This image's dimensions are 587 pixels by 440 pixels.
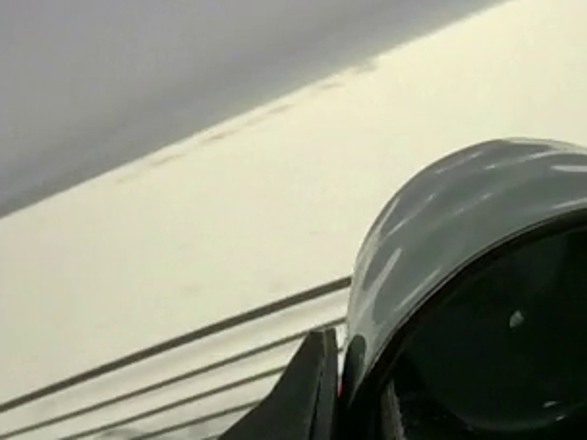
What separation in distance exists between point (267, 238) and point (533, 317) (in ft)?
1.474

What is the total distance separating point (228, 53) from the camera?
0.667m

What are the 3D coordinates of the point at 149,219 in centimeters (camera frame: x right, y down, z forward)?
(-13.2, 0.0, 72.2)

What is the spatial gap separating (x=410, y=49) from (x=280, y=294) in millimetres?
227

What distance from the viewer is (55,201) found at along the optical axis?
81.9cm

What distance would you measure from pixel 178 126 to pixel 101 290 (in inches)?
6.75

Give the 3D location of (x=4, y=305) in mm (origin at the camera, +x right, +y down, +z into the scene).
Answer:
(-292, 88, 796)

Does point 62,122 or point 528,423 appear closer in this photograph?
point 528,423

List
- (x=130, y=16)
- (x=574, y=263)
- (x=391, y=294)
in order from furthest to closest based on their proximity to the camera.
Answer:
1. (x=130, y=16)
2. (x=574, y=263)
3. (x=391, y=294)

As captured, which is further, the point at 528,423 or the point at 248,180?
the point at 248,180

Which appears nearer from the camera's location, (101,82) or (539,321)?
(539,321)

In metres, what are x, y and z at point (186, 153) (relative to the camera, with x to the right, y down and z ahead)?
(-0.100, -0.062, 0.731)

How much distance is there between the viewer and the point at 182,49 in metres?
0.661

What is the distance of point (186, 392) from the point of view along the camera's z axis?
2.017ft

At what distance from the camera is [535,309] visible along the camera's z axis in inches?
7.38

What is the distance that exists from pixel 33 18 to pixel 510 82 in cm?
37.7

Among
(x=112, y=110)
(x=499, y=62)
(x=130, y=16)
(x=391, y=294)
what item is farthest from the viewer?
(x=112, y=110)

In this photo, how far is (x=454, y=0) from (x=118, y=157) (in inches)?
14.56

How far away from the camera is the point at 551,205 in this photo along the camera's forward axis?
12.0cm

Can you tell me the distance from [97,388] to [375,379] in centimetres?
60.1

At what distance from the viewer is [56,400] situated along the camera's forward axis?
0.697 meters

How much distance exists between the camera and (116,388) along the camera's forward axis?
0.660 meters

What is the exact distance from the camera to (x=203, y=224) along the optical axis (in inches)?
26.72
